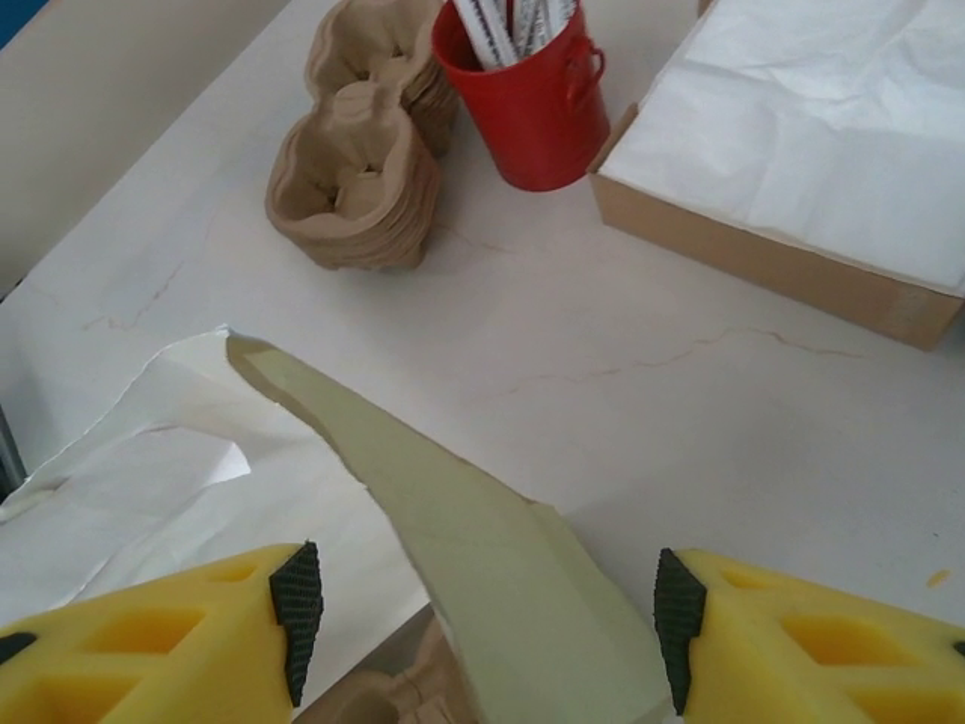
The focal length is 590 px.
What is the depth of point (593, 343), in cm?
38.2
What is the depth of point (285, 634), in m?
0.081
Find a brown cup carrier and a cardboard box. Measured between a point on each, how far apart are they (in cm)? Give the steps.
Brown cup carrier: pixel (353, 187), depth ≈ 44.0 cm
Cardboard box: pixel (909, 312), depth ≈ 29.4 cm
Offset across the image ≈ 32.7 cm
Depth offset = 44.0 − 29.4 = 14.6 cm
Total distance = √(offset across the image² + depth offset²) = √(32.7² + 14.6²) = 35.8 cm
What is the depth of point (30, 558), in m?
0.158
